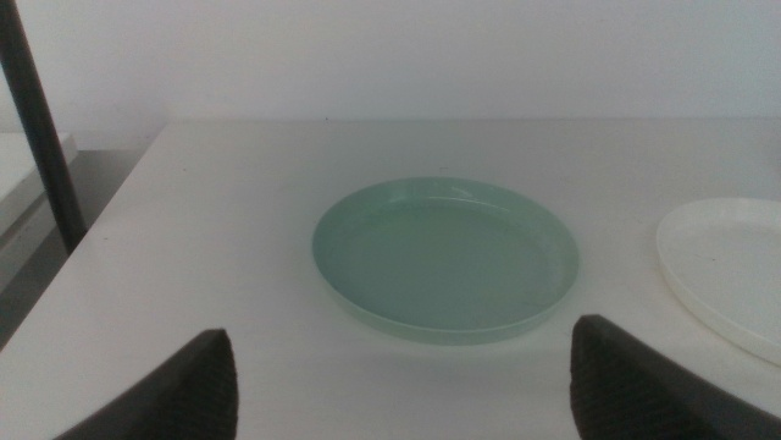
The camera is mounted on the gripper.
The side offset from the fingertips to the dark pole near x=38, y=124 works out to 24.0 centimeters to the left.
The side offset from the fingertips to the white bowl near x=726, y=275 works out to 23.5 centimeters to the right.
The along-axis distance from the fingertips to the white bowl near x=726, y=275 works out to 25.3 centimeters.
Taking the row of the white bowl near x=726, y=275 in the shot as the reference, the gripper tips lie below it.
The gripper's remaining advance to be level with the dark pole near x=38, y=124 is 27.2 centimeters.
